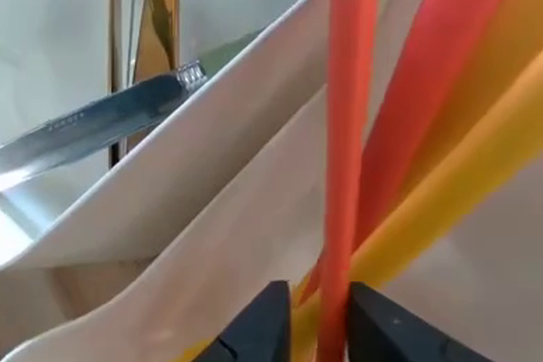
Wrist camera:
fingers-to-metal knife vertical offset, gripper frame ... 3 centimetres up
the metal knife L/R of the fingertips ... Left
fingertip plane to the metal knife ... 7 centimetres
